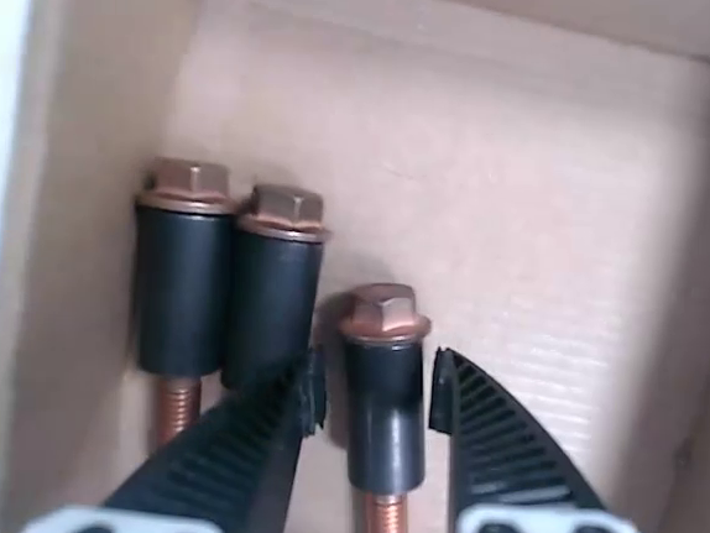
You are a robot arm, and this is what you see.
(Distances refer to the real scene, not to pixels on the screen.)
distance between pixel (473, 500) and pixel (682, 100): 0.10m
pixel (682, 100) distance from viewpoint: 0.13m
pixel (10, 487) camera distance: 0.09m
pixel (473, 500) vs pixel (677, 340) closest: Pixel (473, 500)
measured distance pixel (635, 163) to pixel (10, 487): 0.14m
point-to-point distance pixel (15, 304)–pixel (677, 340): 0.14m
